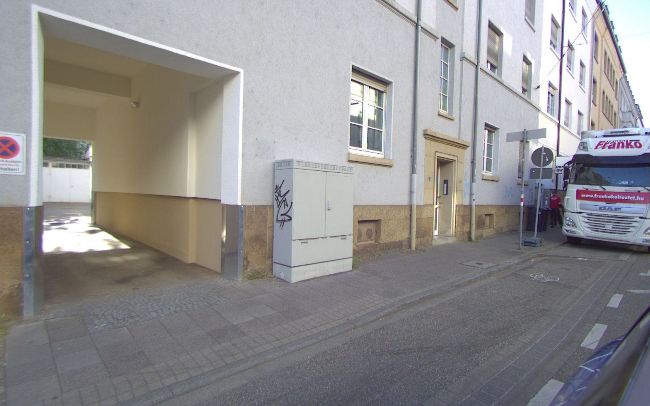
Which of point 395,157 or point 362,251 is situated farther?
point 395,157

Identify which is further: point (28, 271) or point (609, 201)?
point (609, 201)

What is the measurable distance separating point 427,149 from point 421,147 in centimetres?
29

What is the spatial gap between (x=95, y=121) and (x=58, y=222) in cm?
383

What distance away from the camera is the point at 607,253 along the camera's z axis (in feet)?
30.5

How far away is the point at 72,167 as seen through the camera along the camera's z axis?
29.3 m

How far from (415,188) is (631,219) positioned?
26.4ft

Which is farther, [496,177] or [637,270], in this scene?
[496,177]

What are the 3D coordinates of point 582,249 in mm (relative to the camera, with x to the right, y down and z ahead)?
(7750, 1444, 9963)

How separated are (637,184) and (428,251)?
6956mm

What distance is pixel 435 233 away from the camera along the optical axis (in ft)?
30.2

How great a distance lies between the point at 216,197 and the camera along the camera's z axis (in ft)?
18.5

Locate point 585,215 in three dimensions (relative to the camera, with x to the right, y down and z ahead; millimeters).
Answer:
(8290, 499, 10520)

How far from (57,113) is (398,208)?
474 inches

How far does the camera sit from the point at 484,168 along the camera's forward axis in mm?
11794

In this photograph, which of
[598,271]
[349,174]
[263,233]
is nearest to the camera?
[263,233]

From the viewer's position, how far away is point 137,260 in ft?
20.5

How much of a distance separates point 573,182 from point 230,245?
437 inches

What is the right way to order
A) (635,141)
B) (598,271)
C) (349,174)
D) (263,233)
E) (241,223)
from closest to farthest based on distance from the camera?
(241,223) → (263,233) → (349,174) → (598,271) → (635,141)

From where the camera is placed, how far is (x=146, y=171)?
8041 millimetres

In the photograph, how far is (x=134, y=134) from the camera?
28.7ft

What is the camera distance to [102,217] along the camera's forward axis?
1194 centimetres

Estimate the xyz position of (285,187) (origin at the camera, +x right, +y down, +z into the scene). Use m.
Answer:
(-0.55, -0.17, 5.28)
